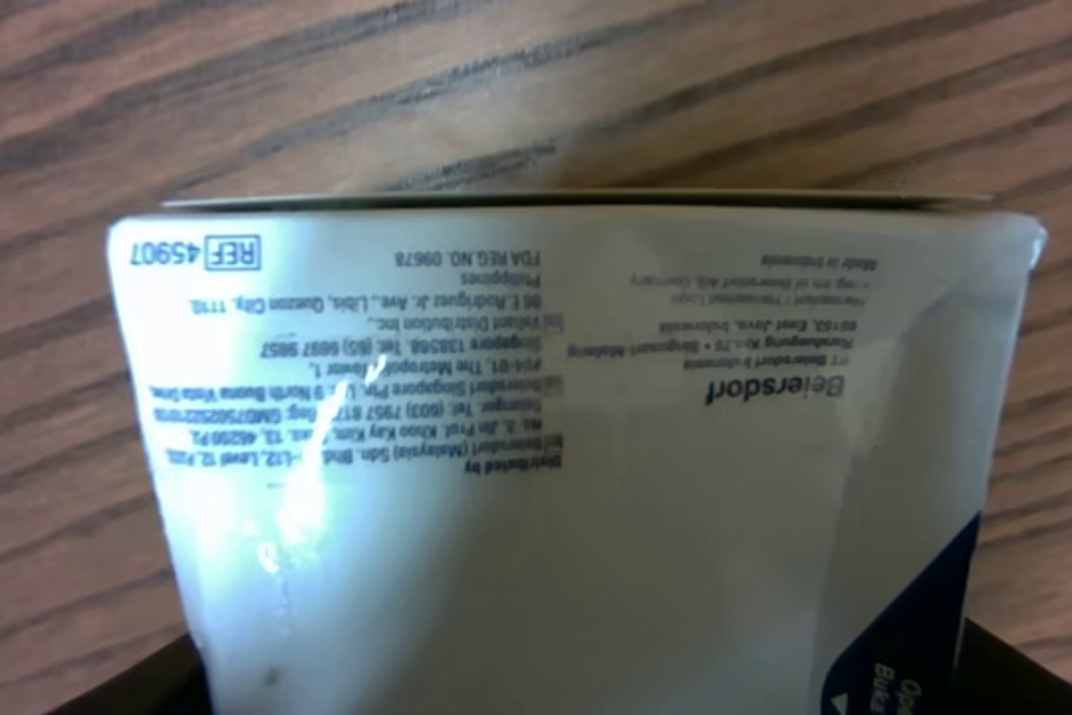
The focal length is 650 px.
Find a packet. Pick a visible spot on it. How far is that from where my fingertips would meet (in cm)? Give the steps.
Where the fingertips would meet: pixel (580, 591), depth ≈ 9.5 cm
Packet: pixel (568, 433), depth ≈ 5.7 cm
Forward = object depth - fingertip depth = 5.7 - 9.5 = -3.8 cm
Right of the fingertips ≈ -0.1 cm
Down from the fingertips ≈ -2.8 cm
Total distance = sqrt(forward^2 + right^2 + down^2) = sqrt((-3.8)^2 + (-0.1)^2 + (-2.8)^2) = 4.7 cm
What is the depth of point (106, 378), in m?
0.095
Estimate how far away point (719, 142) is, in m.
0.090
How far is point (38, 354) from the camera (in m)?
0.094
